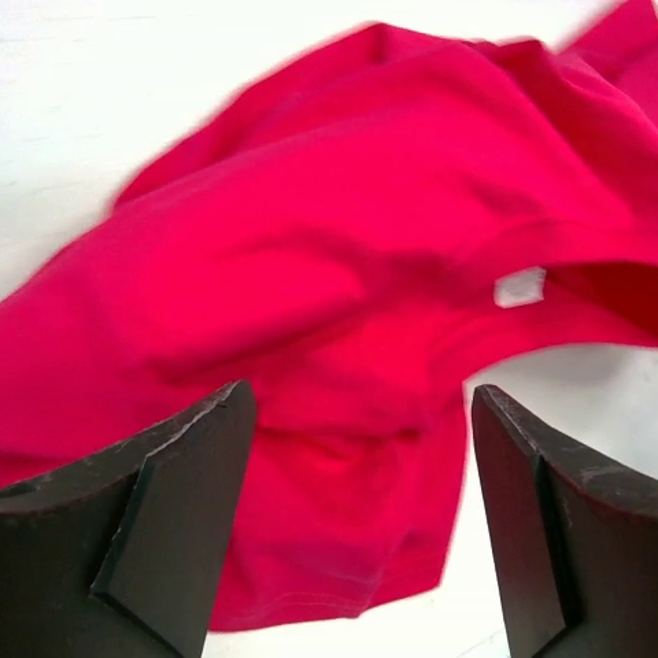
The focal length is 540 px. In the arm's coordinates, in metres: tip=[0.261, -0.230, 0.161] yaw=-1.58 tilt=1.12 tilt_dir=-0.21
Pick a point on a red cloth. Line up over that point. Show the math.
Red cloth: at (313, 250)
Where the gripper would land: (281, 411)
Gap right in the picture ~ 0.000 m
Gap up in the picture ~ 0.062 m
Picture right, in the arm's axes = (cos(yaw), sin(yaw)) = (cos(-1.58), sin(-1.58)) = (-0.009, -1.000)
Picture up, in the arm's axes = (-sin(yaw), cos(yaw)) = (1.000, -0.009)
Move = gap right * picture right + gap up * picture up = 0.000 * (-0.009, -1.000) + 0.062 * (1.000, -0.009) = (0.062, -0.001) m
New position = tip + move = (0.261, -0.230) + (0.062, -0.001) = (0.323, -0.231) m
Distance to move = sqrt(0.062**2 + (-0.001)**2) = 0.062 m
Lined up already (within 0.02 m)? 0.062 >= 0.02, so no
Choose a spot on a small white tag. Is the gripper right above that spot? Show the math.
Small white tag: at (520, 288)
Where the gripper would land: (281, 411)
Gap right in the picture ~ 0.120 m
Gap up in the picture ~ 0.067 m
Picture right, in the arm's axes = (cos(yaw), sin(yaw)) = (cos(-1.58), sin(-1.58)) = (-0.009, -1.000)
Picture up, in the arm's axes = (-sin(yaw), cos(yaw)) = (1.000, -0.009)
Move = gap right * picture right + gap up * picture up = 0.120 * (-0.009, -1.000) + 0.067 * (1.000, -0.009) = (0.066, -0.121) m
New position = tip + move = (0.261, -0.230) + (0.066, -0.121) = (0.327, -0.351) m
Distance to move = sqrt(0.066**2 + (-0.121)**2) = 0.138 m
Lined up (within 0.02 m)? 0.138 >= 0.02, so no
